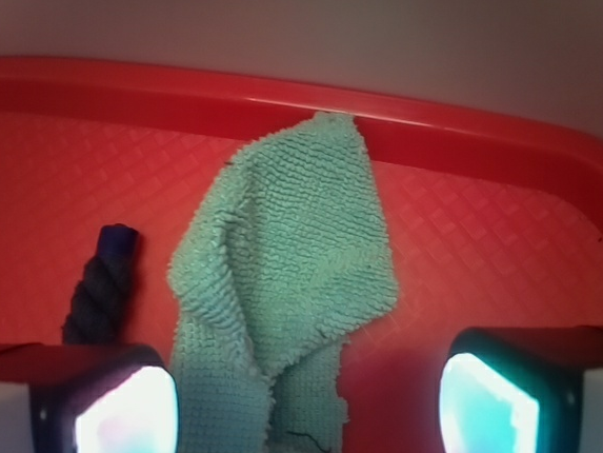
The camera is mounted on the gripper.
how far away is the blue cloth at (282, 298) from point (285, 241)
0.020 meters
Compute the depth of the blue cloth at (282, 298) in camera coordinates.
0.121 meters
Point (262, 188) is how far from the camera?
0.128 meters
Depth to point (405, 141), please.
0.132 meters
Based on this photo, what's the distance between point (300, 290) and point (84, 179)?
0.101 meters
distance from camera to point (417, 112)?
0.128 meters
Tell me the distance between the camera and point (529, 271).
0.129 meters
